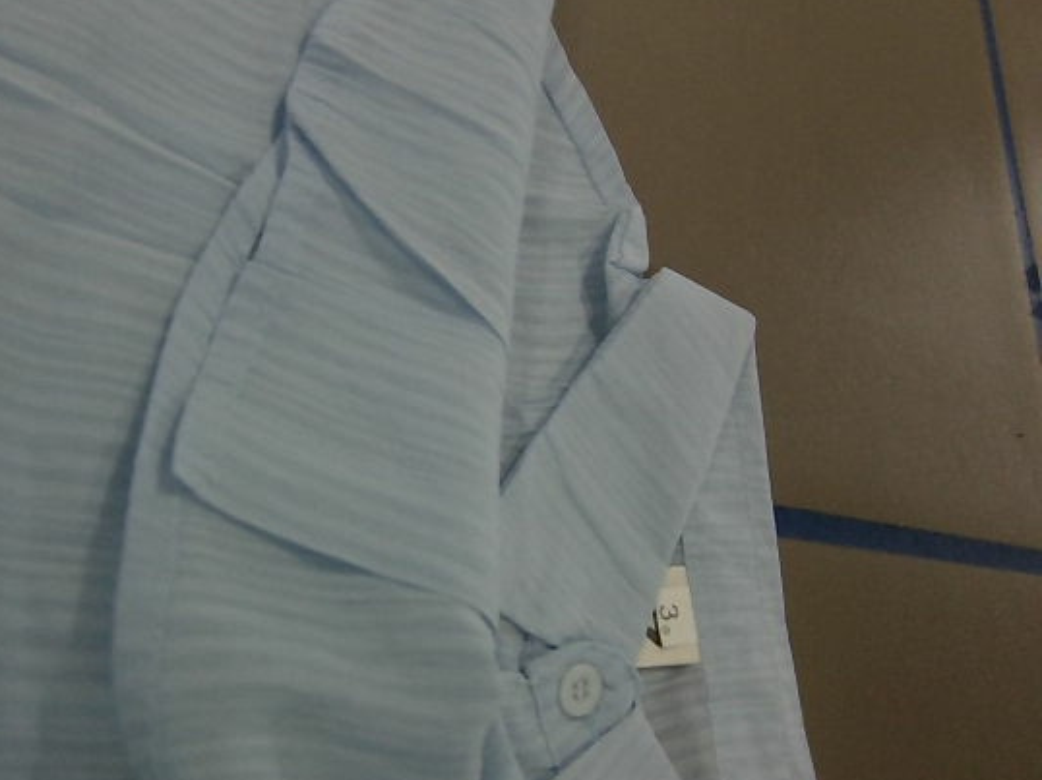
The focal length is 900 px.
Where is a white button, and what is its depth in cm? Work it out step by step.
Pixel: (583, 682)
Opposite edges: (581, 664), (581, 717)
Apparent span = 717 - 664 = 53 px
Actual span: about 1.2 cm
Distance = focal length * actual span / apparent span = 900 * 1.2 / 53 = 20.4 cm
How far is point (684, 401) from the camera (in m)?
0.258
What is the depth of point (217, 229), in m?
0.195
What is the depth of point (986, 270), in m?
0.381
